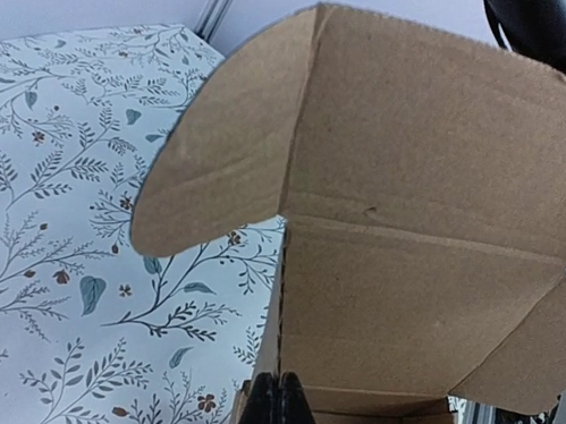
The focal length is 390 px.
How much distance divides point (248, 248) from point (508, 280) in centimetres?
28.2

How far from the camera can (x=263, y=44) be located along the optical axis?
63 millimetres

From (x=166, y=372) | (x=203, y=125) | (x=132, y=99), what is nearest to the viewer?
(x=203, y=125)

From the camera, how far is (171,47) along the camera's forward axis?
564 millimetres

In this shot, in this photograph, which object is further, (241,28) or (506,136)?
(241,28)

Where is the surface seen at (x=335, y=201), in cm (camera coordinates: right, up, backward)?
(1.2, 0.3, -9.2)

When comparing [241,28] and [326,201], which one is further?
[241,28]

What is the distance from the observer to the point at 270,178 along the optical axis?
83mm

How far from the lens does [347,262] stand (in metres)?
0.107

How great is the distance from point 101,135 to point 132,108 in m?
0.069

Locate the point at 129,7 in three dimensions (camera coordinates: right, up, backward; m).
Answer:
(-0.238, 0.316, -0.510)

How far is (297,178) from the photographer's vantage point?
0.087m

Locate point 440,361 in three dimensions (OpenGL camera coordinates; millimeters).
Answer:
(68, -65, -149)

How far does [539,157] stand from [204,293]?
27.7 centimetres

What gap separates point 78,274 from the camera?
0.848ft

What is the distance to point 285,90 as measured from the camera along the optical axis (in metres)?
0.070

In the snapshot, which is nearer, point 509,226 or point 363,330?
point 509,226

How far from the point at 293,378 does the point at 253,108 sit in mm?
64

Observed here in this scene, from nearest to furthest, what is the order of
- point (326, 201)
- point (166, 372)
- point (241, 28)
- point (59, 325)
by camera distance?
point (326, 201) → point (59, 325) → point (166, 372) → point (241, 28)

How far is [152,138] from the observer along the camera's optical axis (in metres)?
0.401

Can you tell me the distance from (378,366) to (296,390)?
8.3 cm

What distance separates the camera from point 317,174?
86 millimetres

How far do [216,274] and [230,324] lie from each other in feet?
0.156
